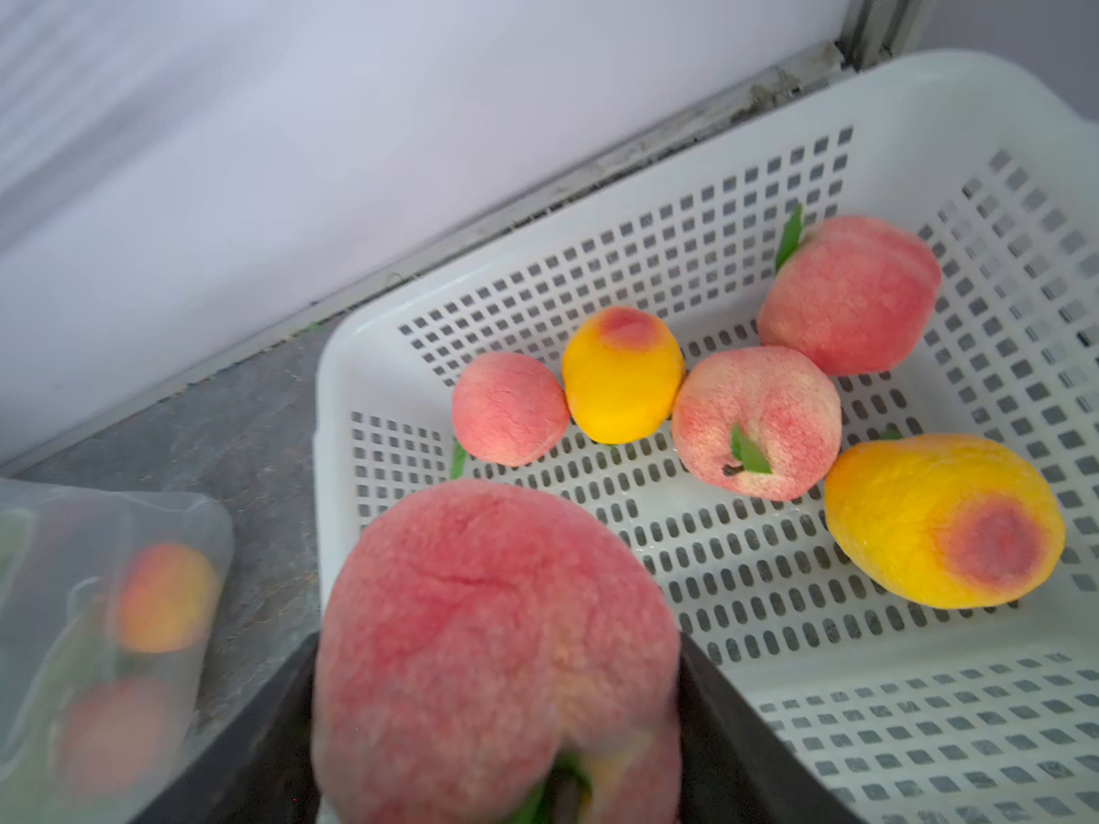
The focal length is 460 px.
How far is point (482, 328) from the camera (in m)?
0.29
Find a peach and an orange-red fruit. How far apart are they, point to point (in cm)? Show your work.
Peach: pixel (496, 659), depth ≈ 6.7 cm
Orange-red fruit: pixel (761, 390), depth ≈ 21.2 cm
Offset across the image ≈ 12.9 cm
Depth offset = 21.2 − 6.7 = 14.5 cm
Total distance = √(offset across the image² + depth offset²) = √(12.9² + 14.5²) = 19.4 cm
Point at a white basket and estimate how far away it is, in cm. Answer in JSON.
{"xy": [967, 716], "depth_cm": 17.9}
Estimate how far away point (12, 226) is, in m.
0.33
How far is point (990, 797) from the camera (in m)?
0.15
